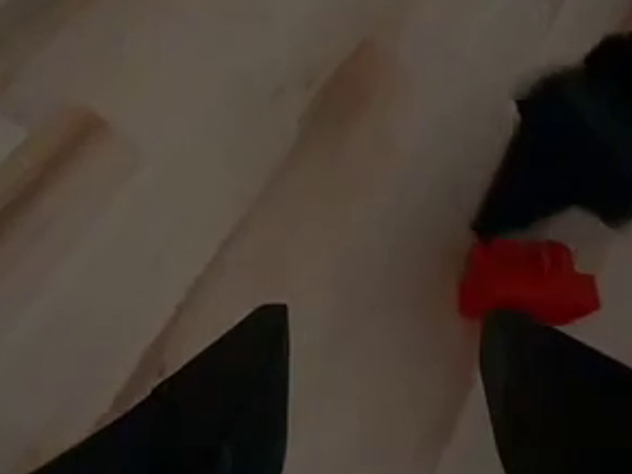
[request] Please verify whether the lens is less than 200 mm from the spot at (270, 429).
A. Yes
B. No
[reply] A
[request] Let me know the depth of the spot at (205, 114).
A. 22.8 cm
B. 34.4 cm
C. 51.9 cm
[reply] B
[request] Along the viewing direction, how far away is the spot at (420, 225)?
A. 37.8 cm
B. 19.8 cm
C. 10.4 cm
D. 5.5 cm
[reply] A
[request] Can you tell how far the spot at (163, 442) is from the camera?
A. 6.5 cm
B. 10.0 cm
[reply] A
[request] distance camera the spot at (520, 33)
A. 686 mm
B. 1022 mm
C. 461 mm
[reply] C
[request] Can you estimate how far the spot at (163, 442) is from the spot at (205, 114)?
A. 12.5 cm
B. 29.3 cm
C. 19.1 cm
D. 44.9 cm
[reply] B
